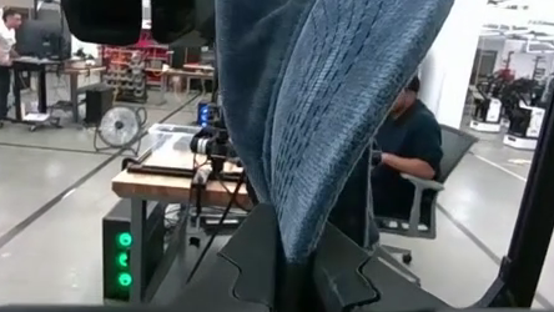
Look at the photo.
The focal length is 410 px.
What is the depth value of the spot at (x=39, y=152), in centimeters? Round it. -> 460 centimeters
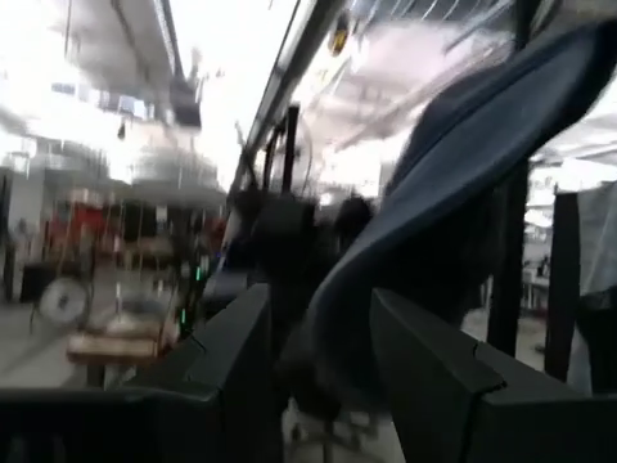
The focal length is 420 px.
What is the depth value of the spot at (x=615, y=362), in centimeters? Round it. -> 76 centimeters
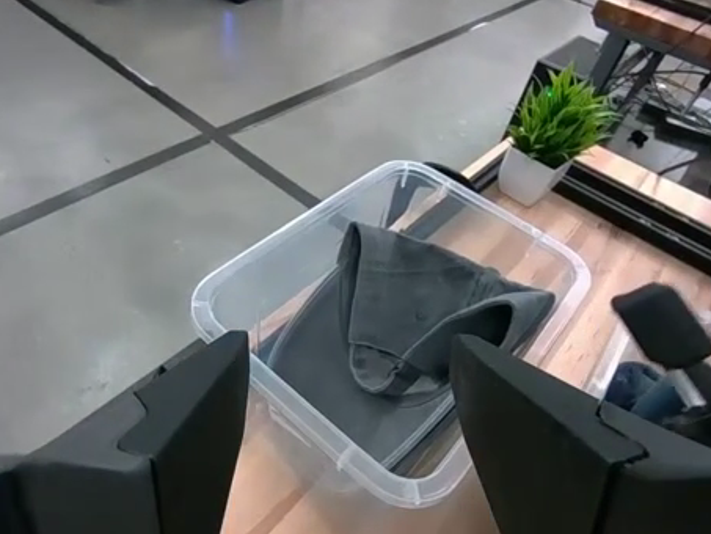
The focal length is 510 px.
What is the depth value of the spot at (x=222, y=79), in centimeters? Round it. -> 251 centimeters
